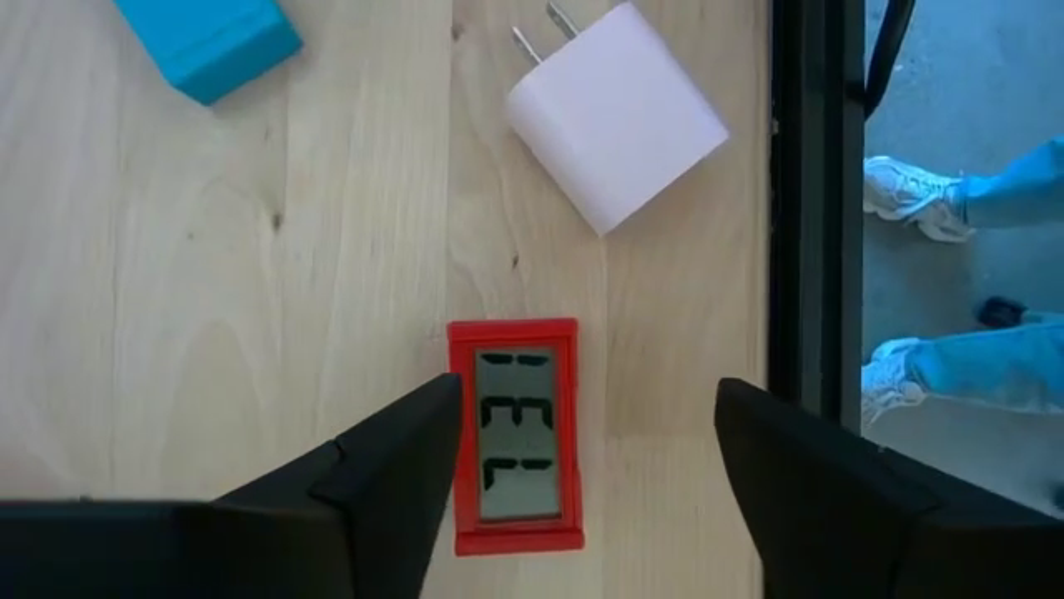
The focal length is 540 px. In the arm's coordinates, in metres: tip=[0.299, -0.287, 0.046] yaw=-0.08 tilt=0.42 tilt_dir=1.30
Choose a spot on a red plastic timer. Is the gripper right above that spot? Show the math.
Red plastic timer: pixel (517, 436)
Going straight down, the gripper lands at: (563, 383)
Error right in the image: about -0.013 m
Error up in the image: about -0.014 m
Image right, in the arm's axes = (cos(yaw), sin(yaw)) = (cos(-0.08), sin(-0.08)) = (0.997, -0.080)
Image up, in the arm's axes = (-sin(yaw), cos(yaw)) = (0.080, 0.997)
Move = error right * image right + error up * image up = -0.013 * (0.997, -0.080) + (-0.014) * (0.080, 0.997) = (-0.014, -0.013) m
New position = tip + move = (0.299, -0.287) + (-0.014, -0.013) = (0.285, -0.300) m
Length of the move = sqrt((-0.014)^2 + (-0.013)^2) = 0.019 m
Lined up (within 0.02 m)? 0.019 < 0.02, so yes
